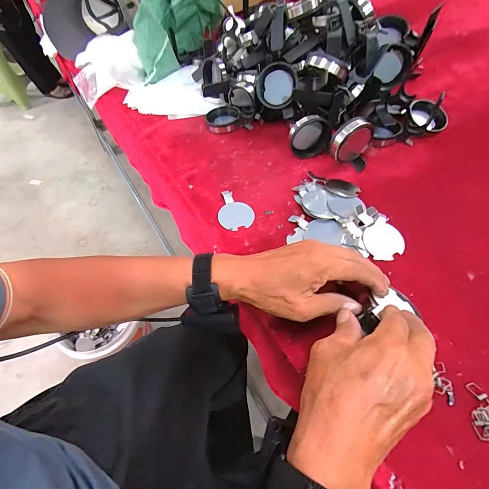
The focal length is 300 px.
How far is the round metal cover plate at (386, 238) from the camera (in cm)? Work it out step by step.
Edge pixels: (373, 222), (401, 255)
Real size ≈ 6.0 cm
Size in pixels = √((401 - 373)² + (255 - 222)²) = 43 px
Depth = focal length × real size / size in pixels = 300 × 6.0 / 43 = 41.9 cm
